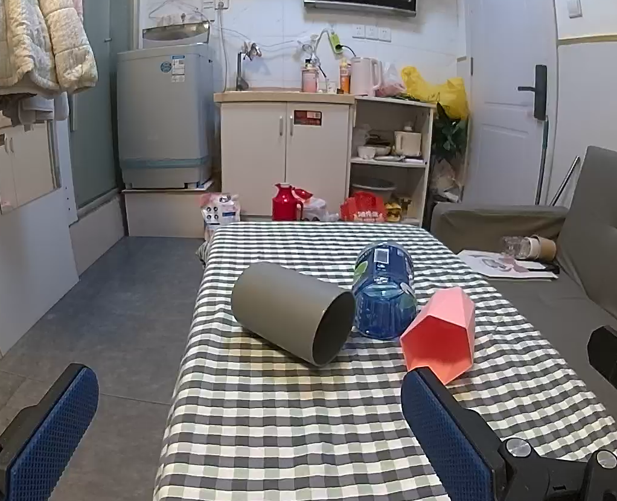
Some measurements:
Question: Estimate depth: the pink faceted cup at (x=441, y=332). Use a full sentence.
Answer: The picture puts the pink faceted cup at (x=441, y=332) at a depth of 298mm.

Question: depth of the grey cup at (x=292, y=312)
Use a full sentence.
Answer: Relative to the camera, the grey cup at (x=292, y=312) sits at a depth of 302mm.

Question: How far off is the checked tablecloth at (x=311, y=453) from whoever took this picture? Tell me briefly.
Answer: The depth of the checked tablecloth at (x=311, y=453) is 230mm.

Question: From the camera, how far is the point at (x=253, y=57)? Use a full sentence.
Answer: In camera coordinates, the point at (x=253, y=57) has a depth of 2069mm.

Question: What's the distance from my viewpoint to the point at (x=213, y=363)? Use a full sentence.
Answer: Looking through the camera, the point at (x=213, y=363) is about 311mm away.

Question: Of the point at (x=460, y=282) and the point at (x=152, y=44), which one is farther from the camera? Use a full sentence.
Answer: Checking the point at (x=152, y=44) against the point at (x=460, y=282), the farther from the camera turns out to be the point at (x=152, y=44).

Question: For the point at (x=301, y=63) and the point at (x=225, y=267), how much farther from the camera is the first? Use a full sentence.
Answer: Relative to the point at (x=225, y=267), the point at (x=301, y=63) is further back by 1653mm.

